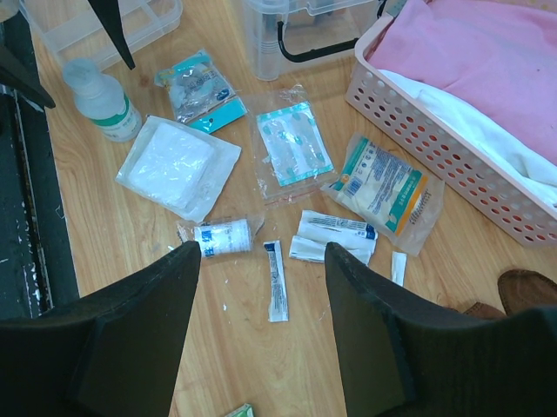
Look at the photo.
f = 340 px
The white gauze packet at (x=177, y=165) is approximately 11.0 centimetres in width.
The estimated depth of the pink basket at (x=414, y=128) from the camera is 34.5 centimetres.
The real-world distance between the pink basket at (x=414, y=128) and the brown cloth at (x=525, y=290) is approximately 21.0 centimetres.
